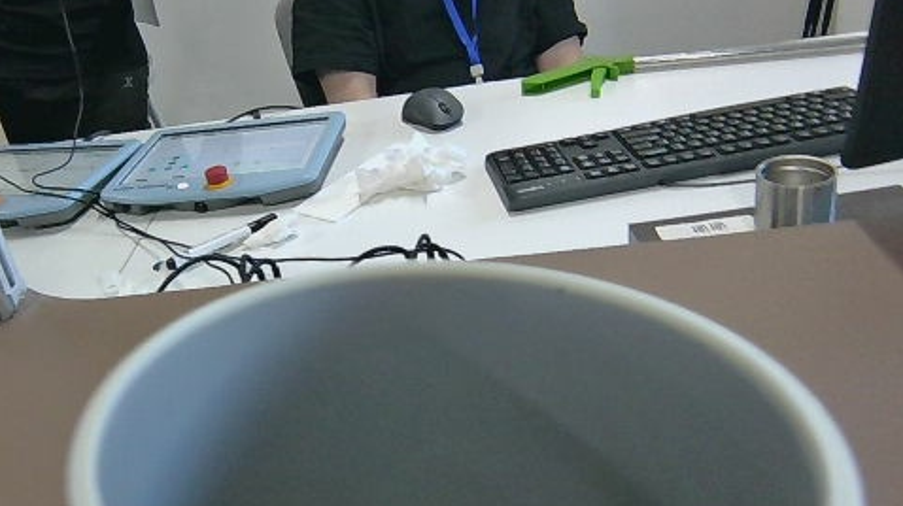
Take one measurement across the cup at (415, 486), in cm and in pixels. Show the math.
Actual size ≈ 9.5 cm
Endpoints: (68, 486), (860, 486)
Apparent size = 860 - 68 = 792 px
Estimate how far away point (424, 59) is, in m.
1.46
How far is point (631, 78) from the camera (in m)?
1.23
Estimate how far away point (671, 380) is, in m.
0.13
